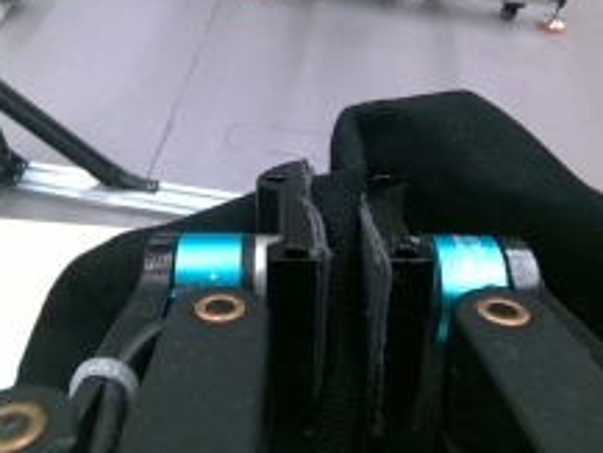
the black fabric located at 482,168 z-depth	13.2 cm.
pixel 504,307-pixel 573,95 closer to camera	Pixel 504,307.
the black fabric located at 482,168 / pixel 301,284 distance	6.6 cm.
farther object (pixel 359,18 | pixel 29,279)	Pixel 359,18.
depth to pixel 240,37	169.4 cm.
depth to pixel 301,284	8.3 cm.
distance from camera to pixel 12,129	142.6 cm.
